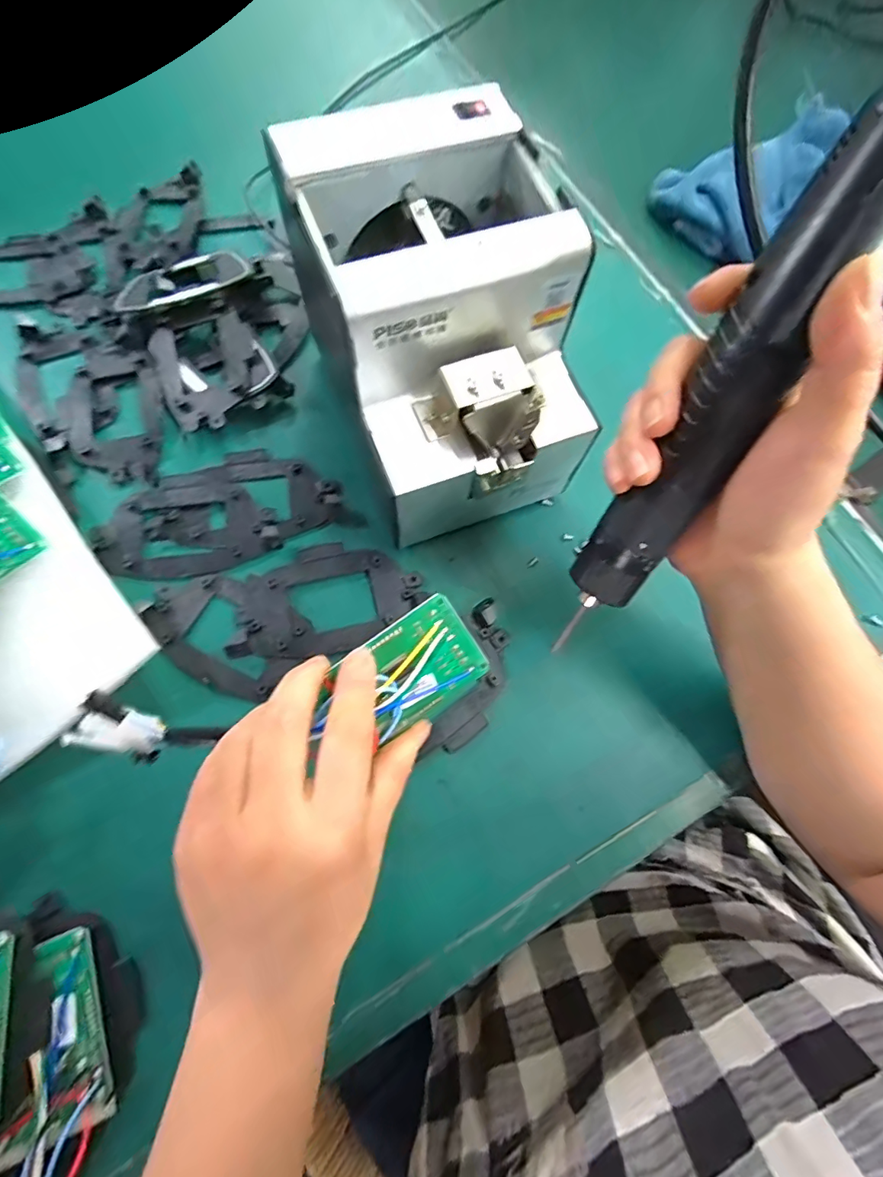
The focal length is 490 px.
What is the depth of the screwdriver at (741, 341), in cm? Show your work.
Edges: (882, 102), (555, 647)
Real size parallel to the image plane ~ 24.9 cm
Size in pixels = sqrt((882 - 555)**2 + (647 - 102)**2) = 636 px
Distance = focal length * real size / size in pixels = 490 * 24.9 / 636 = 19.2 cm
